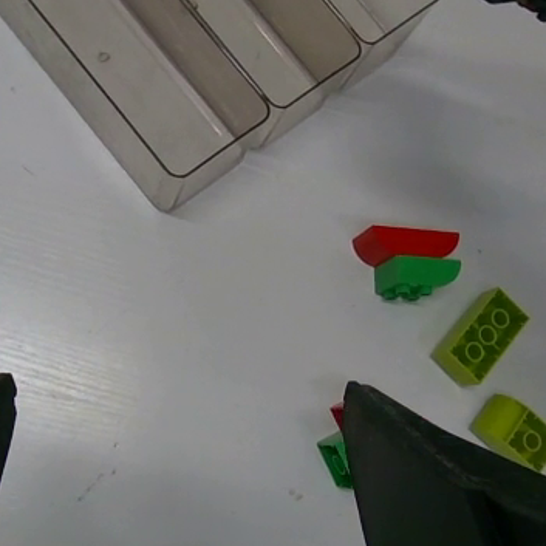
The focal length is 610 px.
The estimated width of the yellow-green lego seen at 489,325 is 3.7 cm.
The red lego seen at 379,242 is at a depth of 39.2 cm.
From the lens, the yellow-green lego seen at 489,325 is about 41.0 cm away.
